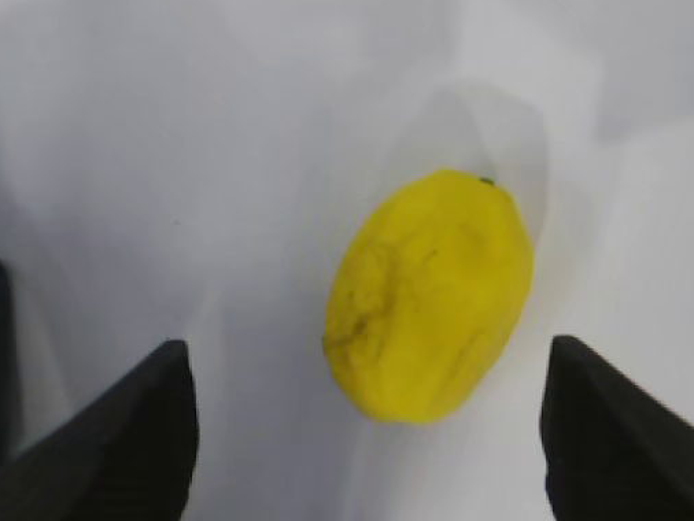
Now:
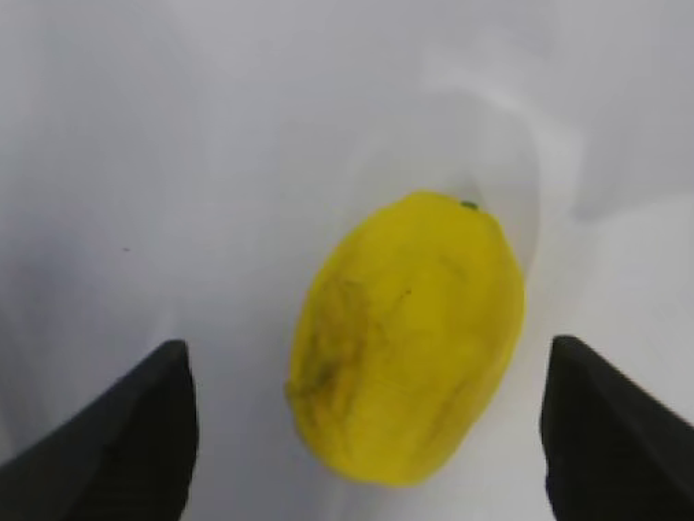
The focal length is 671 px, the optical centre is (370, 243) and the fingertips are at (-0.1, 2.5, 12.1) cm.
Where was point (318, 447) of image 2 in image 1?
[352, 389]
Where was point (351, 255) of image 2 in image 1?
[384, 222]
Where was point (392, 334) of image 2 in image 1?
[419, 288]
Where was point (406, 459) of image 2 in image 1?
[428, 399]
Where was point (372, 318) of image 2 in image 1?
[402, 275]
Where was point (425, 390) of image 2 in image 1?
[447, 337]
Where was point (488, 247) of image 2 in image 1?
[503, 218]
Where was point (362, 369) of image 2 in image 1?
[393, 318]
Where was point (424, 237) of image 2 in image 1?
[448, 209]
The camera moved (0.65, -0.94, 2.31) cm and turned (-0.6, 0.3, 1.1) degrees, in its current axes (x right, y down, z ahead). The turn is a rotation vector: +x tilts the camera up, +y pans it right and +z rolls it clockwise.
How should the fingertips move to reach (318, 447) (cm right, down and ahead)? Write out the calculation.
Same point in image 1: (352, 389)
Lens distortion: small
With the camera's turn undone = (352, 389) rotated by (0.6, -0.3, -1.1) degrees = (351, 382)
Shift in y = 382 − 447 = -65 px
Pixels from centre = 382 − 243 = 139 px
Depth = (focal length × move down − pixels from centre × move ahead) ÷ shift = (671 × (-0.94) − 139 × 2.31) ÷ (-65) = (-630.74 − 321.09) ÷ (-65) = -951.83 ÷ (-65) = 14.6 cm
Right of the camera = (x − centre x) × depth ÷ focal length = (318 − 370) × 14.6 ÷ 671 = -1.1 cm
Down from the camera = (y − centre y) × depth ÷ focal length = (447 − 243) × 14.6 ÷ 671 = 4.4 cm
Offset = (right, down, depth) − fingertips = (-1.1, 4.4, 14.6) − (-0.1, 2.5, 12.1) = (-1.0, 1.9, 2.5) cm
Would closing now pinch that exact spot? no
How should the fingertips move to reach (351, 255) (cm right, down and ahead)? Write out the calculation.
Same point in image 1: (384, 222)
Lens distortion: small
With the camera's turn undone = (384, 222) rotated by (0.6, -0.3, -1.1) degrees = (380, 215)
Shift in y = 215 − 255 = -40 px
Pixels from centre = 215 − 243 = -28 px
Depth = (focal length × move down − pixels from centre × move ahead) ÷ shift = (671 × (-0.94) − (-28) × 2.31) ÷ (-40) = (-630.74 − (-64.68)) ÷ (-40) = -566.06 ÷ (-40) = 14.2 cm
Right of the camera = (x − centre x) × depth ÷ focal length = (351 − 370) × 14.2 ÷ 671 = -0.4 cm
Down from the camera = (y − centre y) × depth ÷ focal length = (255 − 243) × 14.2 ÷ 671 = 0.3 cm
Offset = (right, down, depth) − fingertips = (-0.4, 0.3, 14.2) − (-0.1, 2.5, 12.1) = (-0.3, -2.2, 2.1) cm
Would closing now pinch that exact spot? no
